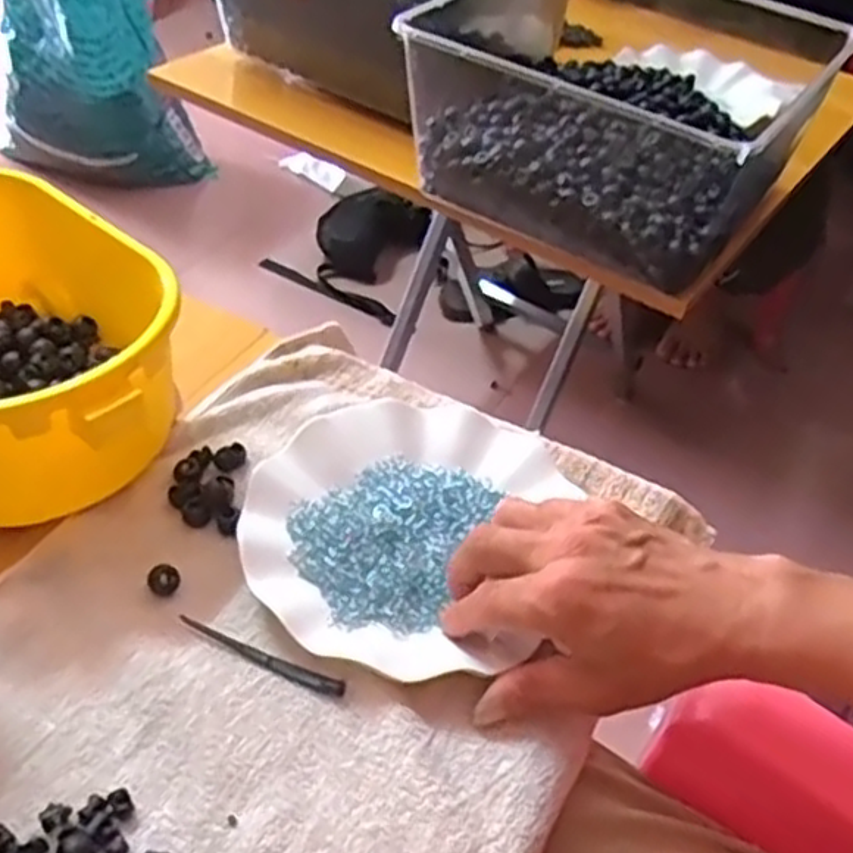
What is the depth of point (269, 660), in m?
0.443
